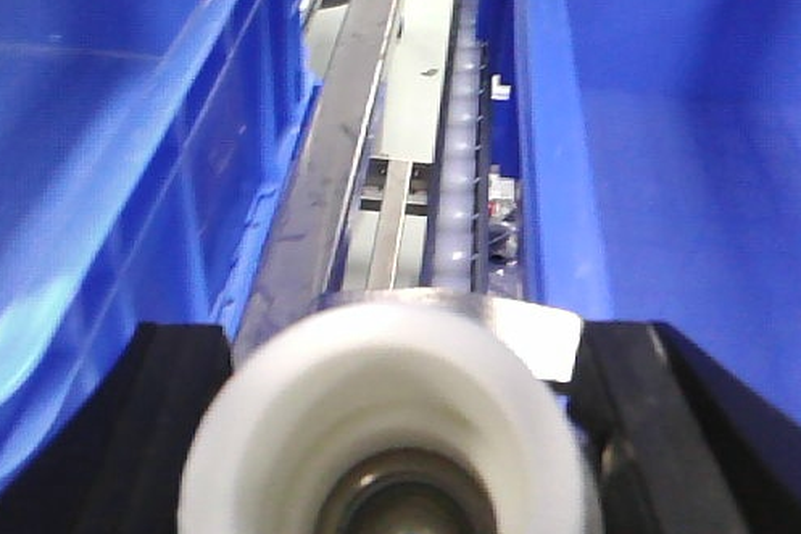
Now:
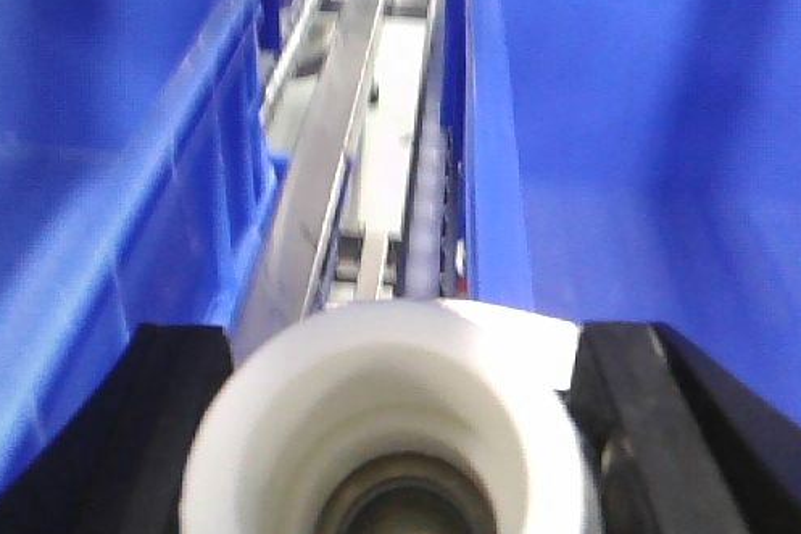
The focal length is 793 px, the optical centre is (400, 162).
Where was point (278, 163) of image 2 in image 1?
[313, 72]
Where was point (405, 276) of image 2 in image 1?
[439, 190]
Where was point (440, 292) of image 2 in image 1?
[475, 202]
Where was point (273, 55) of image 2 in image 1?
out of view
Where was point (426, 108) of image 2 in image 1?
[460, 25]
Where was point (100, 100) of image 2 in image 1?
[142, 2]
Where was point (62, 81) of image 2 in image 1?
out of view
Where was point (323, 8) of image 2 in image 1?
out of view
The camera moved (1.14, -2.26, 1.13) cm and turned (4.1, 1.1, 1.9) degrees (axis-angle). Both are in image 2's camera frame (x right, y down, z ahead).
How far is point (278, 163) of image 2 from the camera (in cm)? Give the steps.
Match in image 1: (313, 72)
Lens distortion: small
With the camera's turn undone = (313, 72) rotated by (-4.1, -1.1, -1.9) degrees = (296, 132)
Disparity in y = 132 − 163 = -31 px
Pixels from centre = 132 − 162 = -30 px
Depth = (focal length × move down − pixels from centre × move ahead) / disparity = (793 × (-2.26) − (-30) × 1.13) / (-31) = (-1792.18 − (-33.9)) / (-31) = -1758.28 / (-31) = 56.7 cm
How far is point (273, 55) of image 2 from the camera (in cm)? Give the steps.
Match in image 1: out of view, so can't triangulate
Estimated depth ≈ 73.8 cm
